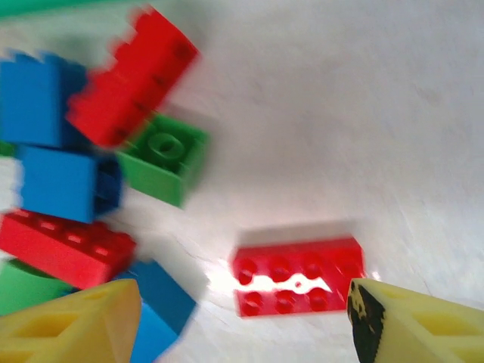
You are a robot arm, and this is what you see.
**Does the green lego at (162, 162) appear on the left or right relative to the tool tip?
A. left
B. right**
A. left

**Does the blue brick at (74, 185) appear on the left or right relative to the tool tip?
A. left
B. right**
A. left

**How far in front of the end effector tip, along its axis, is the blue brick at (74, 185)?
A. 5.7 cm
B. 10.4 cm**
A. 5.7 cm

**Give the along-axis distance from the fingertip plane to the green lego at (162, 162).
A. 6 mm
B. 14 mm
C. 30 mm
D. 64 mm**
D. 64 mm

